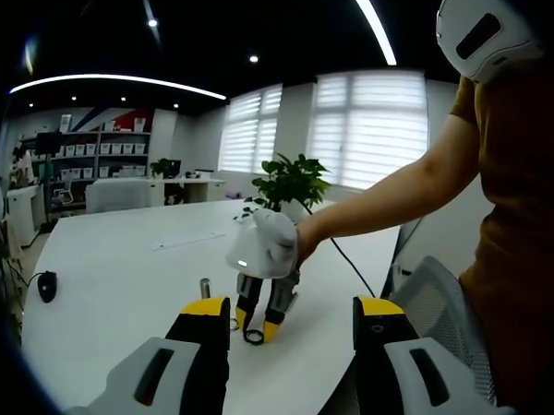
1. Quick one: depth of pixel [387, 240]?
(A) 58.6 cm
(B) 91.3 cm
B
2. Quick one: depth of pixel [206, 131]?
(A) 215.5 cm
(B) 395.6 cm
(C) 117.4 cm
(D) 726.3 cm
B
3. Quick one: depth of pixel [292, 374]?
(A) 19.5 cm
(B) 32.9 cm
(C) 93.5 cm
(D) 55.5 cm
A
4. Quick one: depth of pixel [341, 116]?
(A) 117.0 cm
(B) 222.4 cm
B
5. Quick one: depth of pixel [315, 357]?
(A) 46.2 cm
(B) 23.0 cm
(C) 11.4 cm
B
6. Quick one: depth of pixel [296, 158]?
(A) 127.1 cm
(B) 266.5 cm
B
